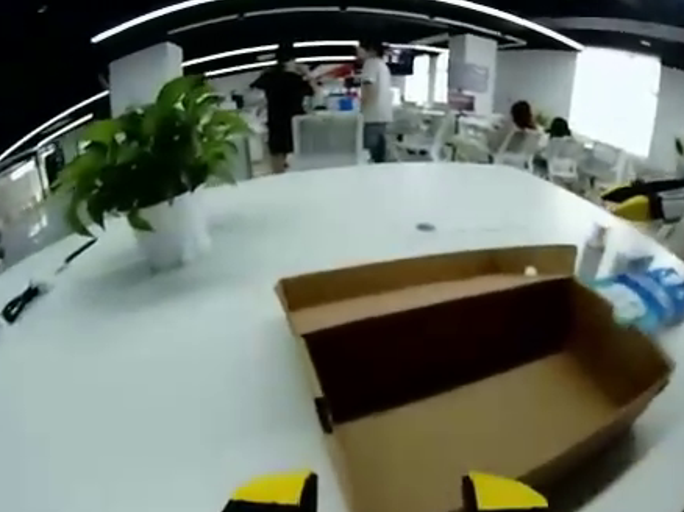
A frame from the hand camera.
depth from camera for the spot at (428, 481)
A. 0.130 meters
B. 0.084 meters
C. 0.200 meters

C

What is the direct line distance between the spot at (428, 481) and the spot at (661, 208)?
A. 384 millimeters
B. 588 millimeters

A

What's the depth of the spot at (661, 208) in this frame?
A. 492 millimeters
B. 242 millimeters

B

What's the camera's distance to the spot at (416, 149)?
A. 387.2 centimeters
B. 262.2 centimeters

B

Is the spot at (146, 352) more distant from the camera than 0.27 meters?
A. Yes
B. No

A

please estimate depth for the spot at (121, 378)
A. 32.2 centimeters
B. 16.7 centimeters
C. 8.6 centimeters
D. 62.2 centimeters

A

